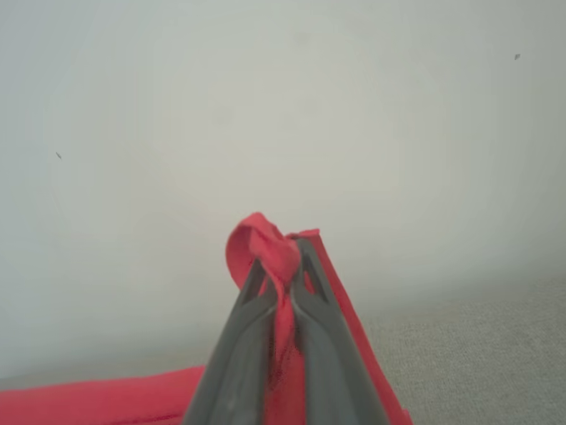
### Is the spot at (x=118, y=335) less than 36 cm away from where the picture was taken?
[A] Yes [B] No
[B] No

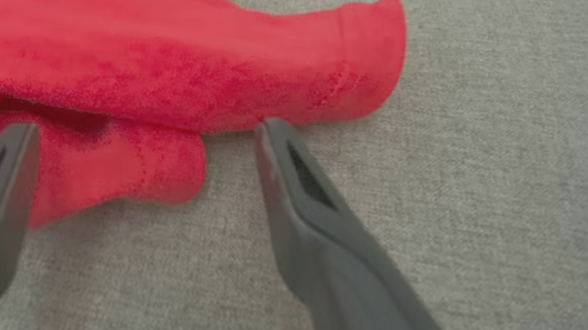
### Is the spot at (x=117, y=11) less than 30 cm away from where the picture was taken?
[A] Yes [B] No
[A] Yes

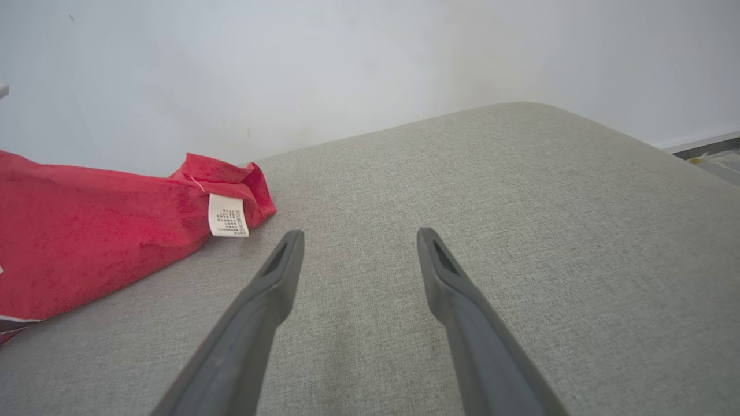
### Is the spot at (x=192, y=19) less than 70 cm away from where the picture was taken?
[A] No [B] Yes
[B] Yes

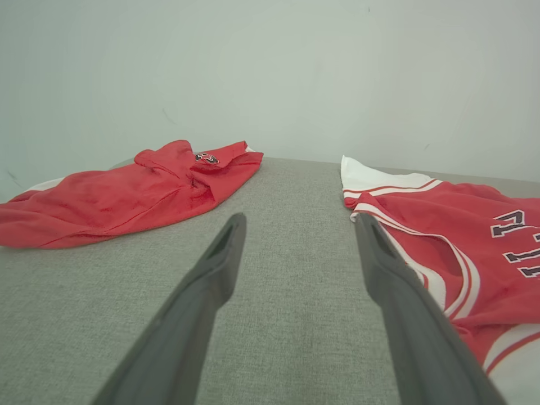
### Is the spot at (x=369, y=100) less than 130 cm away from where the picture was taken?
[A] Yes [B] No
[A] Yes

